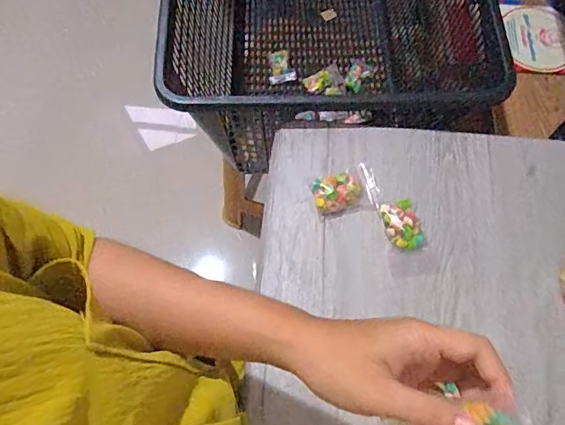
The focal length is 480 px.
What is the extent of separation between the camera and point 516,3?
3.262ft

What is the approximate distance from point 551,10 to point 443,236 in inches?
29.61

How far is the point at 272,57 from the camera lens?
3.047ft

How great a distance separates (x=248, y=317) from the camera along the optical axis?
0.300 metres

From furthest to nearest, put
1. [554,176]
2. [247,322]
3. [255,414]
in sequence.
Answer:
[554,176]
[255,414]
[247,322]

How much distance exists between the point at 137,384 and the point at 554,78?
0.965 metres

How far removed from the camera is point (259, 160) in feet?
2.820

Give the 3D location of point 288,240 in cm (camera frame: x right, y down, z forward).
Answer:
(0.7, 2.8, 51.6)

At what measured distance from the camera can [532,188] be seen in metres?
0.525

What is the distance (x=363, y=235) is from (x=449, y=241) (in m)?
0.091

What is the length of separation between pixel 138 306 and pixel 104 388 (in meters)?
0.086

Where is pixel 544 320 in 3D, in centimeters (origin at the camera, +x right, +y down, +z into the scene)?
(25.6, 10.4, 47.6)

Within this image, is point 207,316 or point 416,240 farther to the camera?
point 416,240

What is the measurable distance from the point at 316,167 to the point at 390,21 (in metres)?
0.539

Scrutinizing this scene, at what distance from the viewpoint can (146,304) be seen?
312 mm

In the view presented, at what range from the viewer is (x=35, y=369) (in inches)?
8.18

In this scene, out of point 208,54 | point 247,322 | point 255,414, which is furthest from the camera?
point 208,54

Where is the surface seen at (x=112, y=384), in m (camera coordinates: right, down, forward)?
(-0.079, 0.079, 0.235)

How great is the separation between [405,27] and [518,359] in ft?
2.302

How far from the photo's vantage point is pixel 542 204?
51.5 cm

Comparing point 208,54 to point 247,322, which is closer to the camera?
point 247,322

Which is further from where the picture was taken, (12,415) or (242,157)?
(242,157)

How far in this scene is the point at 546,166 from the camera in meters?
0.531
